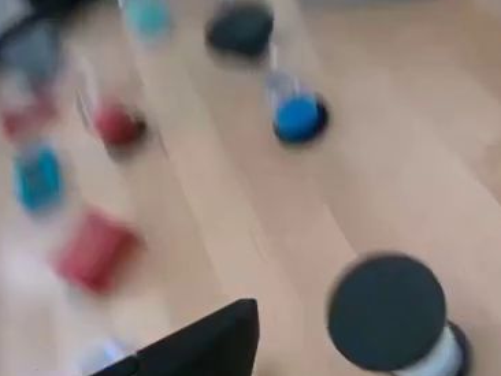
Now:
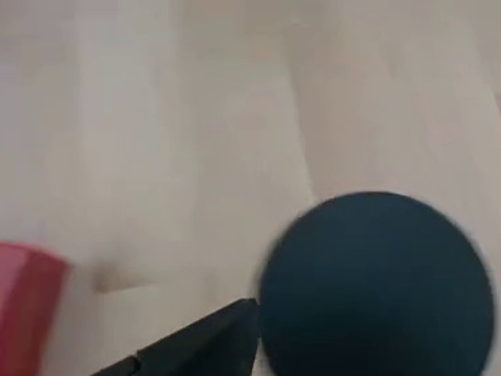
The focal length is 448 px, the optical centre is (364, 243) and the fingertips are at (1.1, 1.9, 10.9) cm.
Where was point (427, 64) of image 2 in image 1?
[408, 159]
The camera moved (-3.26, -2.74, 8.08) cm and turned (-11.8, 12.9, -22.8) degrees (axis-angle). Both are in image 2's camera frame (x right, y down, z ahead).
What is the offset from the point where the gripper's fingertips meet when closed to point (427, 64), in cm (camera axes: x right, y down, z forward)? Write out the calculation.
Same point in image 1: (408, 159)
Lens distortion: small
Corrected for the turn = (408, 159) rotated by (11.8, -12.9, 22.8) degrees = (358, 66)
Parallax in x = 358 - 427 = -69 px
Pixels from centre = 358 - 364 = -6 px
Depth = (focal length × move right - pixels from centre × move ahead) / parallax = (448 × (-3.26) - (-6) × 8.08) / (-69) = (-1460.48 - (-48.48)) / (-69) = -1412 / (-69) = 20.5 cm
Right of the camera = (x - centre x) × depth / focal length = (427 - 364) × 20.5 / 448 = 2.9 cm
Down from the camera = (y - centre y) × depth / focal length = (64 - 243) × 20.5 / 448 = -8.2 cm
Offset = (right, down, depth) - fingertips = (2.9, -8.2, 20.5) - (1.1, 1.9, 10.9) = (1.8, -10.1, 9.6) cm
Would the fingertips close on that exact spot? no
